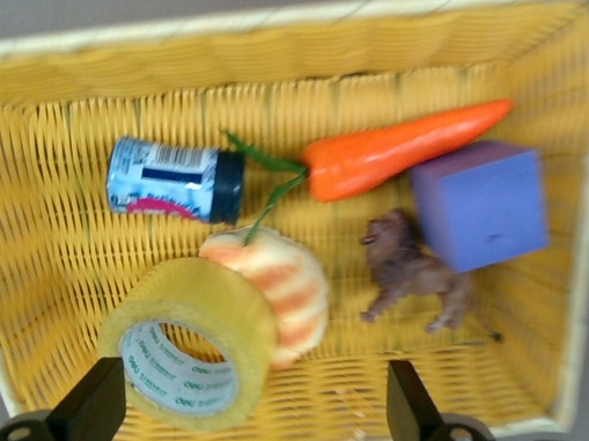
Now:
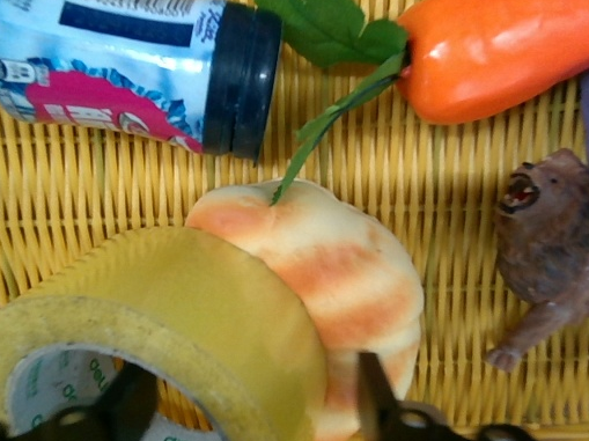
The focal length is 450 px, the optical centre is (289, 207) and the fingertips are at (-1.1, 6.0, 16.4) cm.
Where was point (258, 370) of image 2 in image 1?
[242, 328]
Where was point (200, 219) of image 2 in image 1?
[207, 253]
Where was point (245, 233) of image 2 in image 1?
[231, 260]
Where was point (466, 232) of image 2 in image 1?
[354, 249]
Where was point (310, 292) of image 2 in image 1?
[265, 288]
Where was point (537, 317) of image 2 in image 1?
[384, 295]
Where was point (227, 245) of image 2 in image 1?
[222, 267]
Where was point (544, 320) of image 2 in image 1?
[388, 296]
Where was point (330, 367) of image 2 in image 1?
[278, 325]
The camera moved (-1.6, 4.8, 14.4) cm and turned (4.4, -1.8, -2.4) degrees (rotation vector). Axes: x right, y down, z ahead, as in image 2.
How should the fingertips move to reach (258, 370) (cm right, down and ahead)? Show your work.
Match in image 1: (242, 328)
Lens distortion: small, but there's too little parallax to triangulate reliably
Depth by eye ≈ 11.9 cm
Right of the camera = (x - centre x) × depth / focal length = (258 - 289) × 11.9 / 450 = -0.8 cm
Down from the camera = (y - centre y) × depth / focal length = (370 - 207) × 11.9 / 450 = 4.3 cm
From the fingertips = (right, down, depth) - fingertips = (-0.8, 4.3, 11.9) - (-1.1, 6.0, 16.4) = (0.3, -1.7, -4.5) cm
Would the fingertips close on that exact spot? no
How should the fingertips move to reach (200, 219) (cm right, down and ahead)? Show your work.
Match in image 1: (207, 253)
Lens distortion: small
Without the rotation = (207, 253) rotated by (-4.4, 1.8, 2.4) degrees = (218, 285)
Parallax in y = 285 - 219 = 66 px
Pixels from centre = 285 - 207 = 78 px
Depth = (focal length × move down - pixels from centre × move ahead) / parallax = (450 × 4.8 - 78 × 14.4) / 66 = (2160 - 1123.2) / 66 = 1036.8 / 66 = 15.7 cm
Right of the camera = (x - centre x) × depth / focal length = (200 - 289) × 15.7 / 450 = -3.1 cm
Down from the camera = (y - centre y) × depth / focal length = (219 - 207) × 15.7 / 450 = 0.4 cm
From the fingertips = (right, down, depth) - fingertips = (-3.1, 0.4, 15.7) - (-1.1, 6.0, 16.4) = (-2.0, -5.6, -0.7) cm
Would the fingertips close on that exact spot? no
